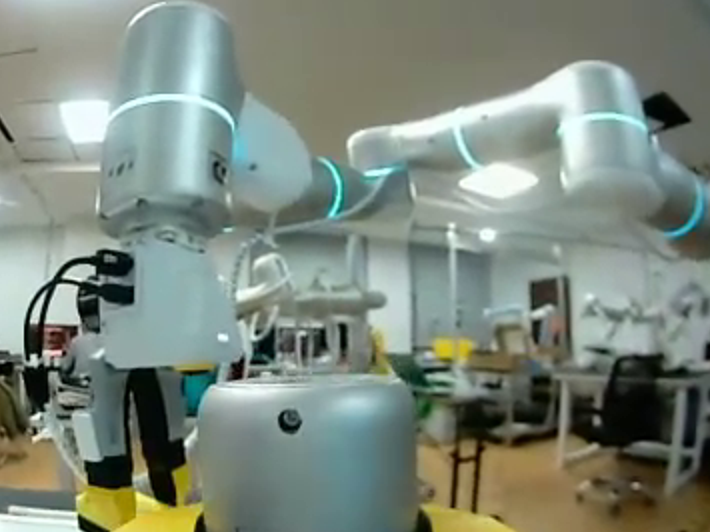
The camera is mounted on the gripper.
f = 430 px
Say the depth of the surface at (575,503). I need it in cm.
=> The camera sees the surface at (575,503) at a depth of 198 centimeters.
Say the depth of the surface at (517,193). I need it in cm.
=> The camera sees the surface at (517,193) at a depth of 418 centimeters.
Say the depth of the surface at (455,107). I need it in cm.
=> The camera sees the surface at (455,107) at a depth of 287 centimeters.
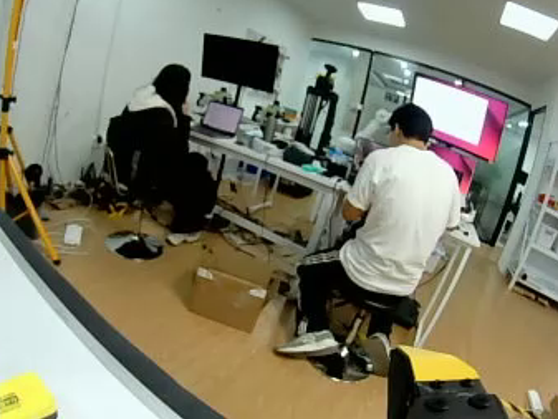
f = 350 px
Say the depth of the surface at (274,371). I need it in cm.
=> The camera sees the surface at (274,371) at a depth of 144 centimeters.
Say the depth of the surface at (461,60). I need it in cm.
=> The camera sees the surface at (461,60) at a depth of 477 centimeters.
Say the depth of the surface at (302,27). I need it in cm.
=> The camera sees the surface at (302,27) at a depth of 534 centimeters.
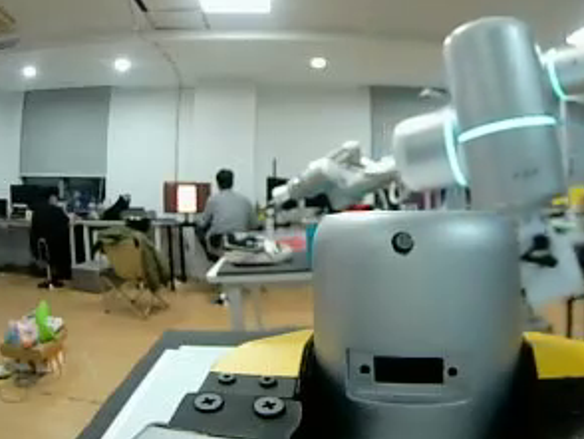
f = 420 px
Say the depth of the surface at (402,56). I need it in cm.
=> The camera sees the surface at (402,56) at a depth of 417 centimeters.
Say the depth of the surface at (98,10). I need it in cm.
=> The camera sees the surface at (98,10) at a depth of 324 centimeters.
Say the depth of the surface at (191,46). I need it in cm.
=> The camera sees the surface at (191,46) at a depth of 401 centimeters.
